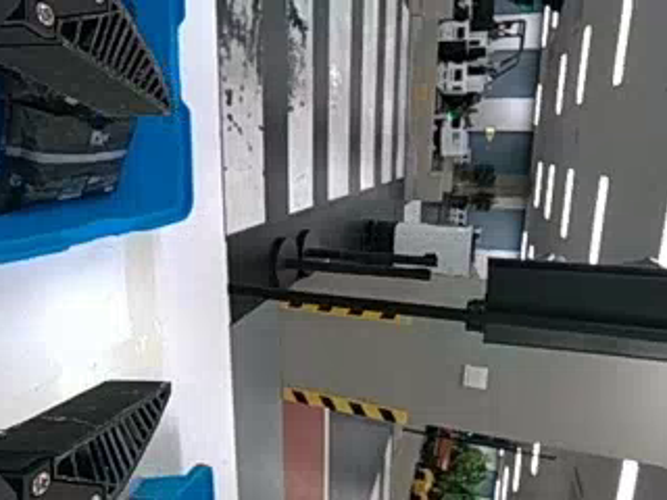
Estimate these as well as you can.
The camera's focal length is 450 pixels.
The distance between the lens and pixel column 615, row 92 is 220.0 in.
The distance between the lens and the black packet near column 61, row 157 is 14.7 in.
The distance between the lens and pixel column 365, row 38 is 160.2 in.
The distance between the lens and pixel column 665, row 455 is 87.7 in.
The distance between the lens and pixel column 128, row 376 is 20.5 in.
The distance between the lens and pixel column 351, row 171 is 158.0 in.
